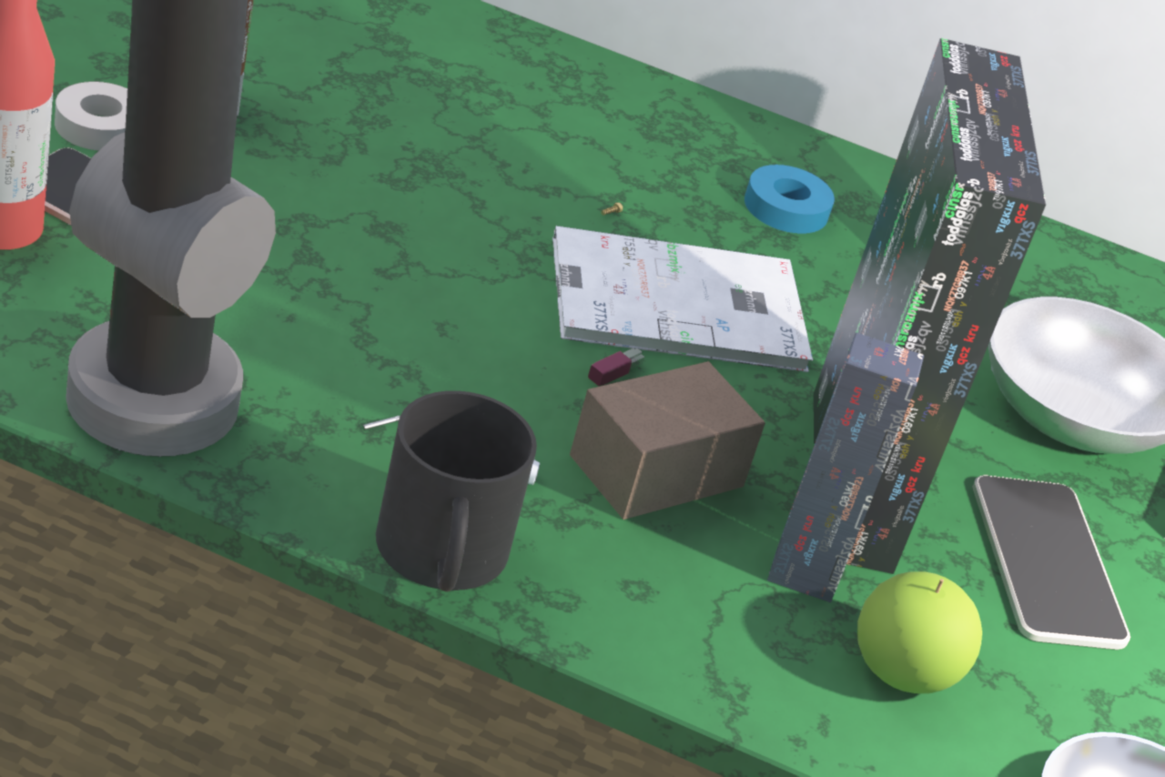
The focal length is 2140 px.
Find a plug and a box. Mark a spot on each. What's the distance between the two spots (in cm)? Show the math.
Plug: at (614, 366), depth ≈ 152.9 cm
Box: at (845, 466), depth ≈ 133.5 cm
Offset across the image ≈ 15.5 cm
Depth offset = 152.9 - 133.5 = 19.4 cm
Distance = sqrt(offset across the image^2 + depth offset^2) = sqrt(15.5^2 + 19.4^2) = 24.8 cm
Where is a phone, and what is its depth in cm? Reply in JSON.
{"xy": [1049, 563], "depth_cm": 146.7}
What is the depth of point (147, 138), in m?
1.25
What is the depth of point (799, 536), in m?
1.38
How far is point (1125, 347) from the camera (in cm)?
166.1
